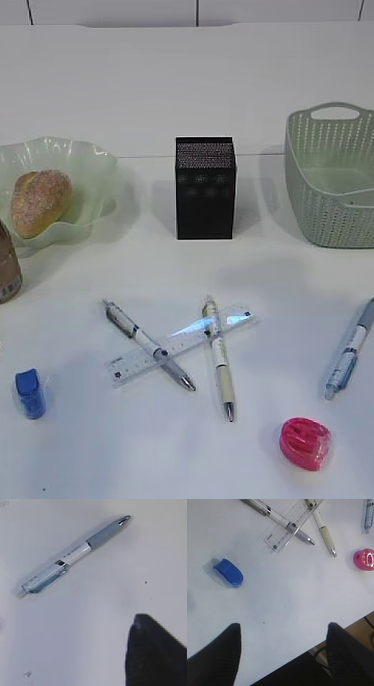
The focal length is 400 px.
Report the depth value at the point at [58, 604].
Answer: about 41.9 cm
Of the point at [143, 645] and the point at [62, 519], which has the smaller depth?
Answer: the point at [143, 645]
What depth would a depth sensor at the camera report for the point at [54, 545]?
Answer: about 42.7 cm
In this photo, does the point at [66, 546] lie less than 30 cm from the point the shot was taken from? Return a boolean.
Answer: false
If I'm looking through this camera, how far away is the point at [34, 539]?
Answer: about 42.7 cm
What is the depth value of the point at [133, 586]?
Answer: about 42.4 cm
